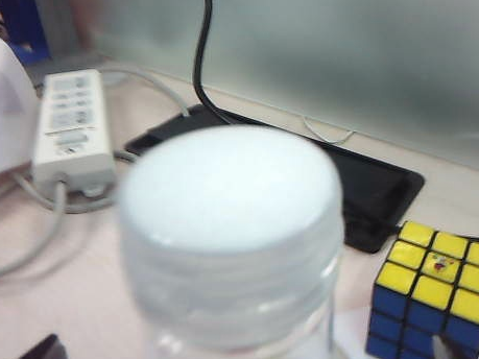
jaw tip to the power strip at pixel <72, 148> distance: 327 mm
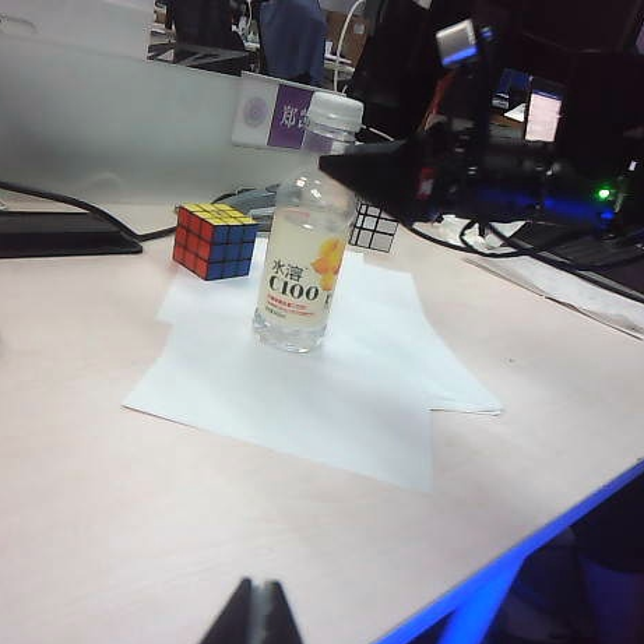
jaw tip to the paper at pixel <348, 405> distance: 384 mm
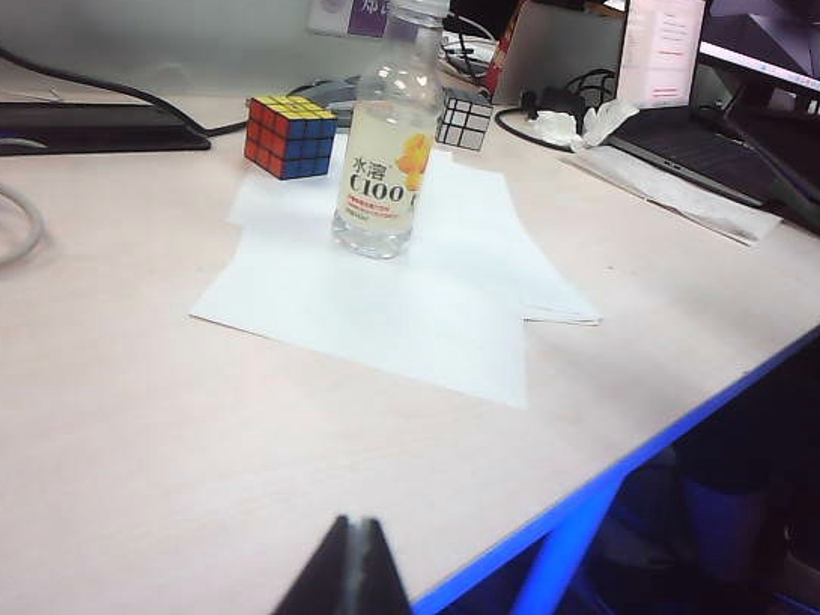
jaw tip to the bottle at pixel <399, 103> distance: 404 mm
